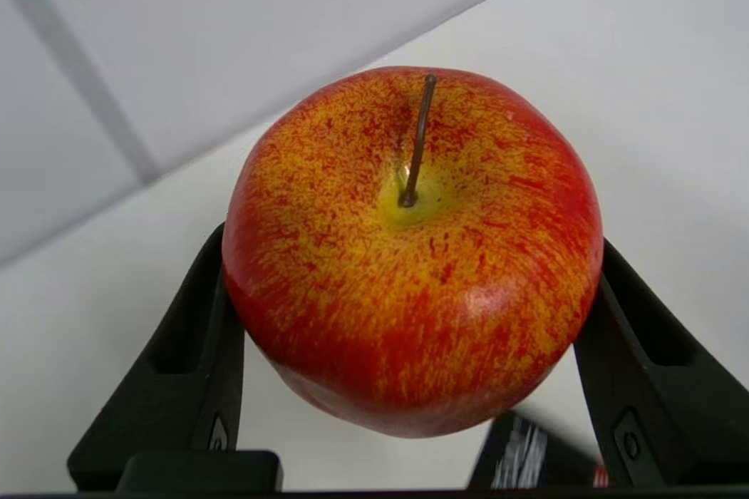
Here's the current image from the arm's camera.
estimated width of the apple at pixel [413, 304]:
6.7 cm
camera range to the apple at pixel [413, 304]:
6.8 cm
